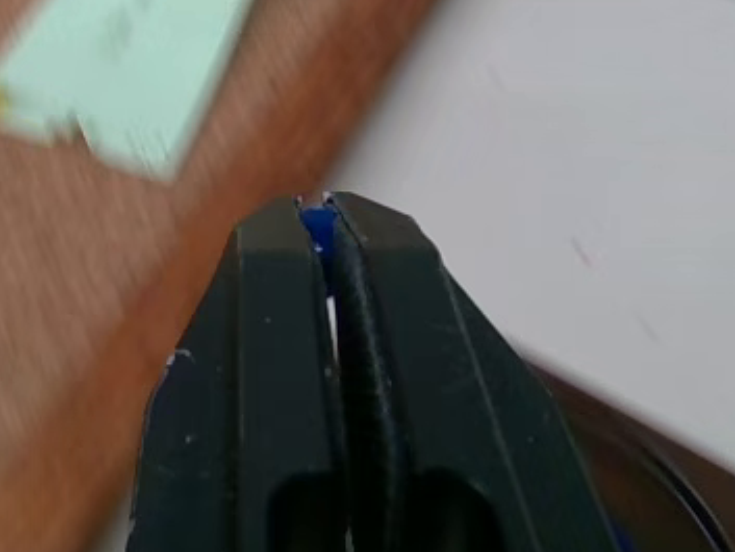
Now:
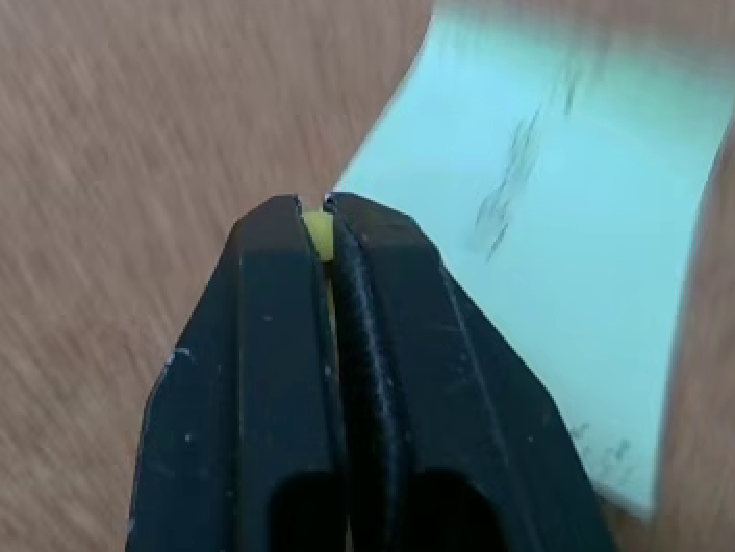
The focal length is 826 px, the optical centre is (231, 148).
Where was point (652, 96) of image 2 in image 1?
out of view
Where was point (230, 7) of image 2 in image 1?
out of view
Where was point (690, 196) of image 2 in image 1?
[241, 5]
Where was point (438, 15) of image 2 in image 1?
out of view
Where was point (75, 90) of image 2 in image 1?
out of view
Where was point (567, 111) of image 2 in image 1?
out of view
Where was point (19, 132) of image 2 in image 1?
out of view
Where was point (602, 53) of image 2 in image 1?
out of view
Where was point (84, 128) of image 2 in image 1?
out of view
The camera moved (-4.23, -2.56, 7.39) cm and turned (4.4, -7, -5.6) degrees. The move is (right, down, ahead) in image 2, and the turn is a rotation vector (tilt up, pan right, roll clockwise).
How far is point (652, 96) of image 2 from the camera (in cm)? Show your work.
Same point in image 1: out of view, so can't triangulate
Depth ≈ 14.2 cm
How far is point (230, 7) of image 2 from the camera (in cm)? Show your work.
Same point in image 1: out of view, so can't triangulate
Depth ≈ 16.1 cm
